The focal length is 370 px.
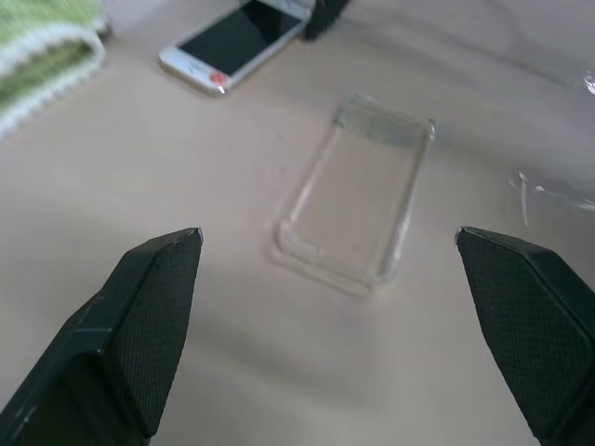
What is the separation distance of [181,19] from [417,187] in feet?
0.689

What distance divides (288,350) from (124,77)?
19.8cm

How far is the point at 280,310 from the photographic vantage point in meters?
0.160

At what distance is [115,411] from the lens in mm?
61

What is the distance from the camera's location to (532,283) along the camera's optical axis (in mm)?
69

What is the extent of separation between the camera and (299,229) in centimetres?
18.6

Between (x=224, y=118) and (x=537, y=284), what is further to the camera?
(x=224, y=118)

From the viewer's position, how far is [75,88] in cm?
22.2

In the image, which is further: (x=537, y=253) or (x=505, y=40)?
(x=505, y=40)

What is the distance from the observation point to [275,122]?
225 millimetres

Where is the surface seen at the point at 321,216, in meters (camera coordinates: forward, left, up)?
(0.191, -0.012, 0.004)

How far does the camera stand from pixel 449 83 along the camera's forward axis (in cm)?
25.7

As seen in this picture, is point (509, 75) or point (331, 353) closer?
point (331, 353)

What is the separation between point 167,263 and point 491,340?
74mm

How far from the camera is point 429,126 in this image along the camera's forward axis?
0.233m

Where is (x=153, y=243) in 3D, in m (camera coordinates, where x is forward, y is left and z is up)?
(0.082, 0.032, -0.004)

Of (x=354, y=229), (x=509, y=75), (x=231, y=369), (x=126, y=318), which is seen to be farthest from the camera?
(x=509, y=75)

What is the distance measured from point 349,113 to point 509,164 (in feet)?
0.337

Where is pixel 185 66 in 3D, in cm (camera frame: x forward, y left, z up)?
(23.9, 7.3, 10.4)

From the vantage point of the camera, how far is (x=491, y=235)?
8.7 centimetres

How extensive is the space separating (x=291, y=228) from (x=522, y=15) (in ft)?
0.965

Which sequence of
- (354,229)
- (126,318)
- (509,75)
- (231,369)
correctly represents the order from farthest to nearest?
1. (509,75)
2. (354,229)
3. (231,369)
4. (126,318)

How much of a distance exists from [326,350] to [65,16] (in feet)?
0.747
